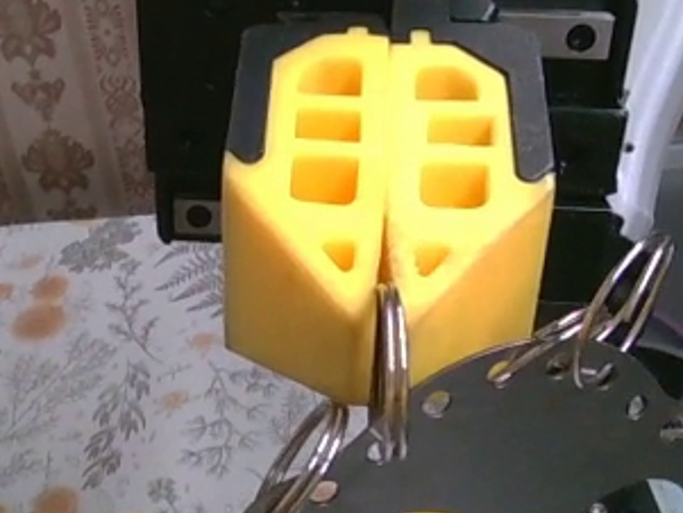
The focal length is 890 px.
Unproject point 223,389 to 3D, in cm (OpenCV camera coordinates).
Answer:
(-8.0, 8.9, 59.5)

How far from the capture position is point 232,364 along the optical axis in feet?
2.012

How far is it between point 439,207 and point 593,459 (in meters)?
0.046

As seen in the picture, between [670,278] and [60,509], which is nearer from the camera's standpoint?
[60,509]

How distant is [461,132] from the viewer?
0.470 ft

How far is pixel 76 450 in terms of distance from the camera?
0.555 metres

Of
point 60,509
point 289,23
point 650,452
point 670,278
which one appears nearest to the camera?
point 650,452

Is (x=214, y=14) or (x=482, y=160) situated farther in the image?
(x=214, y=14)

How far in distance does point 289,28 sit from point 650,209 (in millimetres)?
352

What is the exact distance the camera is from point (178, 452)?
1.814ft

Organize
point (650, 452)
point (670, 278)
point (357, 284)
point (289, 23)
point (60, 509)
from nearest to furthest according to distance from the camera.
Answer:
point (357, 284) → point (650, 452) → point (289, 23) → point (60, 509) → point (670, 278)

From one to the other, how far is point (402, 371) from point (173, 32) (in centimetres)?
9.0

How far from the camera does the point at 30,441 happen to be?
0.563 meters

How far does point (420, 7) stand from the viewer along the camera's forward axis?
0.165m

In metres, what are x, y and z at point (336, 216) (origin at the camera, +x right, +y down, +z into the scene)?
(-0.001, -0.006, 0.127)

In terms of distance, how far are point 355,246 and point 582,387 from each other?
0.139ft

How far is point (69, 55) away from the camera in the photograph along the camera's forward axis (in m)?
0.735

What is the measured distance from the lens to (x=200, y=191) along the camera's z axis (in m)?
0.195

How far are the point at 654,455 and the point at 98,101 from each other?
696 mm

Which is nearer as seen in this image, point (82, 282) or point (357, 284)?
point (357, 284)

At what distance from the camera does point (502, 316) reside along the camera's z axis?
13.3 centimetres

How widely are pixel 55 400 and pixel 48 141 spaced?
0.956ft

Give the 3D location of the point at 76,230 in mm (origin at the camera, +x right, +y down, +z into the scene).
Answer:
(-231, -23, 751)
